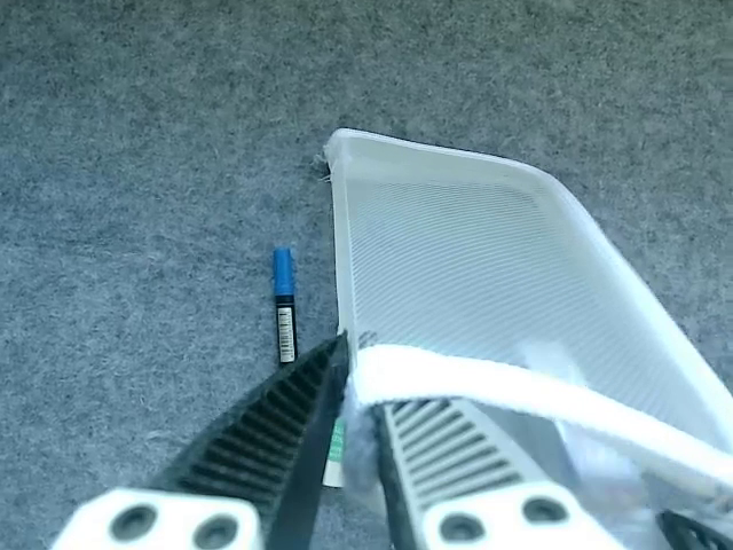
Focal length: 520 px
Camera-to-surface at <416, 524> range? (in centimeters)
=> 7.5 centimetres
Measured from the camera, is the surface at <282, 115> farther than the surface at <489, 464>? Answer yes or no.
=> Yes
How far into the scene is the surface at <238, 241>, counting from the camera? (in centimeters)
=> 28.6 centimetres
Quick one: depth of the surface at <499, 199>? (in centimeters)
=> 26.7 centimetres
